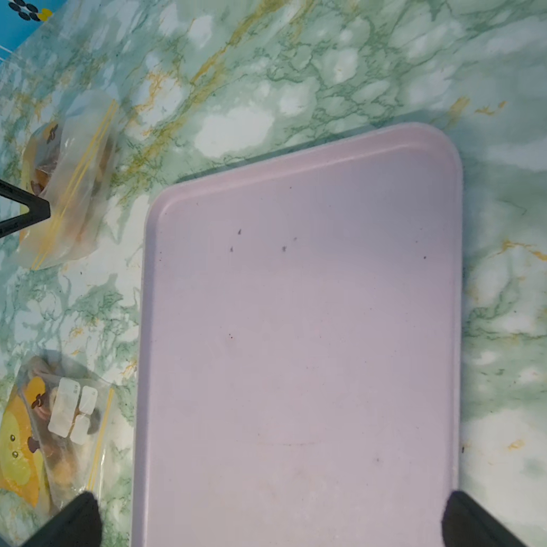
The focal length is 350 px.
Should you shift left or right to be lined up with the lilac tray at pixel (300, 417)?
right
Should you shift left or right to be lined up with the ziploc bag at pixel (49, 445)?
left
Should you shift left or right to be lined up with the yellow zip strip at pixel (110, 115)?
left
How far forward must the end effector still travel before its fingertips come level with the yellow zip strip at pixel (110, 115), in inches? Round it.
15 in
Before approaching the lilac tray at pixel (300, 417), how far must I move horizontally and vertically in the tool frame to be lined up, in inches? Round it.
right: 1 in, down: 3 in
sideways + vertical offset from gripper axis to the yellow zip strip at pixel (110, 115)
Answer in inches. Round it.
left: 7 in, up: 4 in
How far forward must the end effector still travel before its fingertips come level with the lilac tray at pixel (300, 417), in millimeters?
124 mm
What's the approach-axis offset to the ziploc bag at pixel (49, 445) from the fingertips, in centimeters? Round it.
22 cm
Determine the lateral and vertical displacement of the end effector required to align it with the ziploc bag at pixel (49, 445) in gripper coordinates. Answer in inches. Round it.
left: 9 in, down: 8 in
